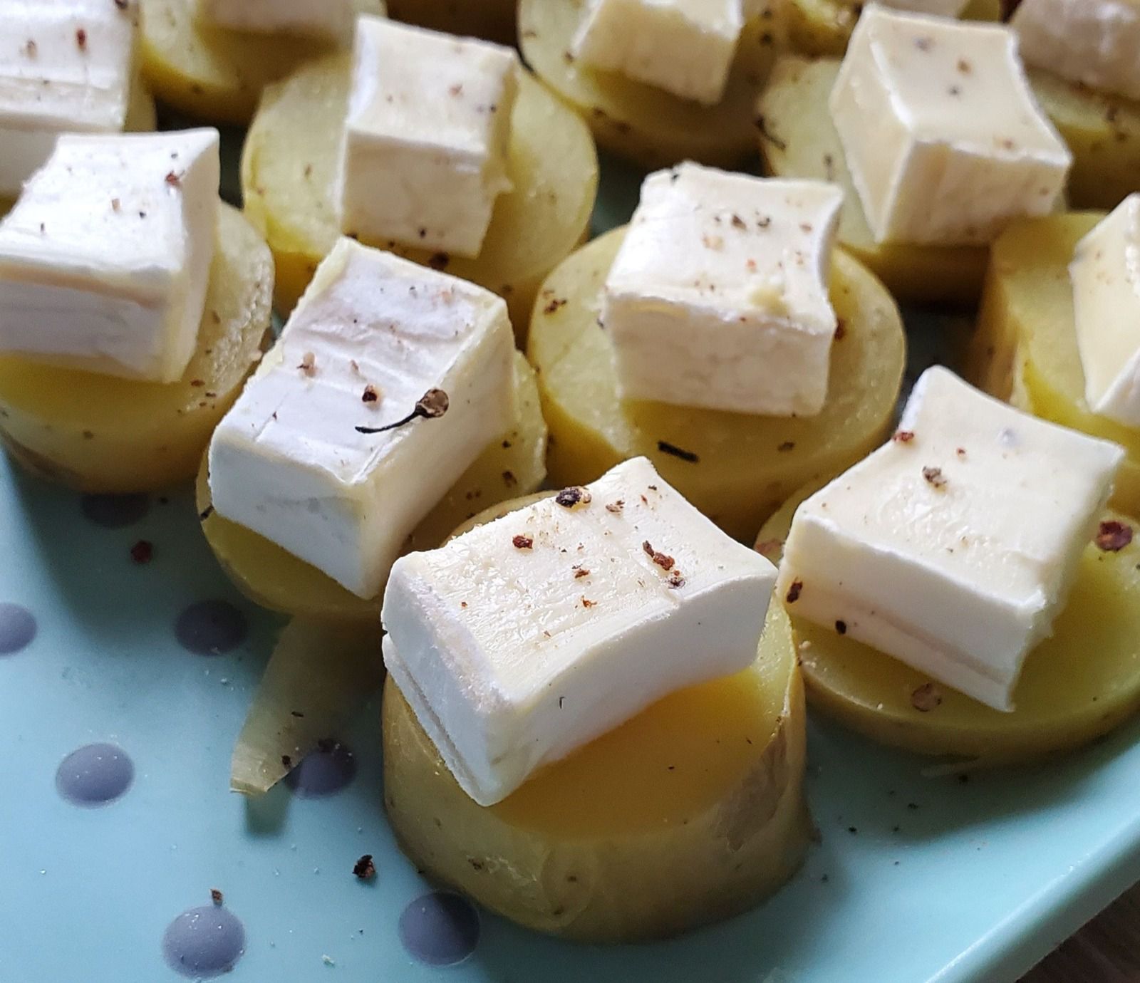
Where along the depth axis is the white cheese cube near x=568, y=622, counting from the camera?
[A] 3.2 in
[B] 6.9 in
[B]

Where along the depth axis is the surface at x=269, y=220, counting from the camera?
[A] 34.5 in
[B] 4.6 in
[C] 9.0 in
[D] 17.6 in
[C]

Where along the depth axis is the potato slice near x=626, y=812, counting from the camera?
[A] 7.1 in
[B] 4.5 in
[A]

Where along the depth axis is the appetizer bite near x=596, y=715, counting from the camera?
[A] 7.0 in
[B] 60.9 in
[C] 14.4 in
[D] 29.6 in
[A]

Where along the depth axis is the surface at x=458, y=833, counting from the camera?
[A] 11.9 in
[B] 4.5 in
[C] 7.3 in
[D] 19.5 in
[C]

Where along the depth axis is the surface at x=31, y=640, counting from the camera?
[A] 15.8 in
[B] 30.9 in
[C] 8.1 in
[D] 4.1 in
[C]

